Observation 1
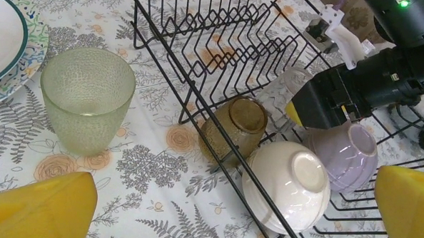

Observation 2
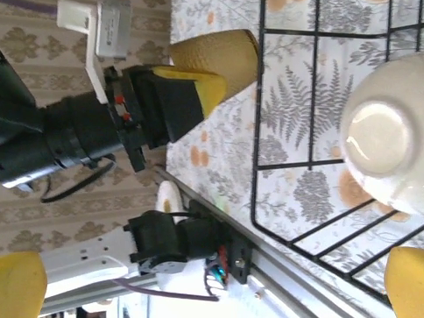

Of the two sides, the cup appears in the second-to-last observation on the left.
